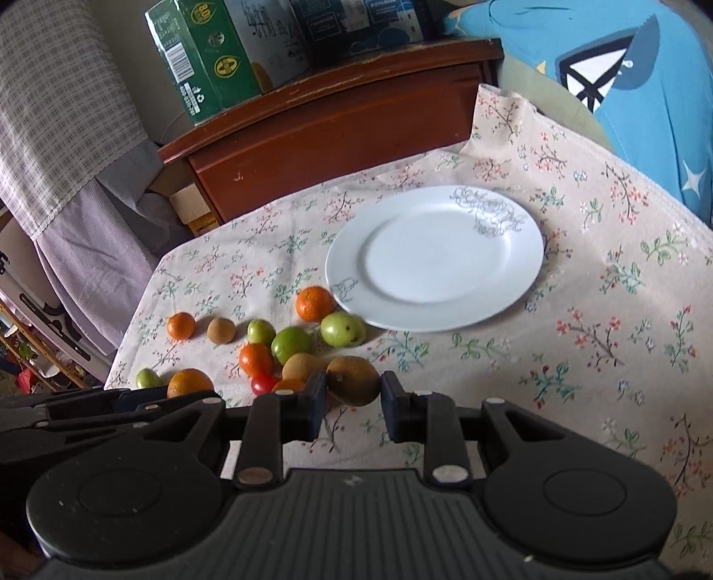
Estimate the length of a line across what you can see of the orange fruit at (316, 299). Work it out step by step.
Physical size ≈ 3.3 cm
Endpoints: (299, 316), (327, 290)
Size in pixels = √((327 - 299)² + (316 - 290)²) = 38 px
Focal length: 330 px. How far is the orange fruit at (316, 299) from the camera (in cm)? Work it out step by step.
Distance from the camera = focal length × physical size / size in pixels = 330 × 3.3 / 38 = 28.7 cm
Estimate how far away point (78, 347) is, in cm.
68.2
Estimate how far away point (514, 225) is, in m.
0.285
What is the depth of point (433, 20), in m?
0.438
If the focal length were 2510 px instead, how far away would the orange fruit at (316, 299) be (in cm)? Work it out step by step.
Distance from the camera = focal length × physical size / size in pixels = 2510 × 3.3 / 38 = 218.0 cm
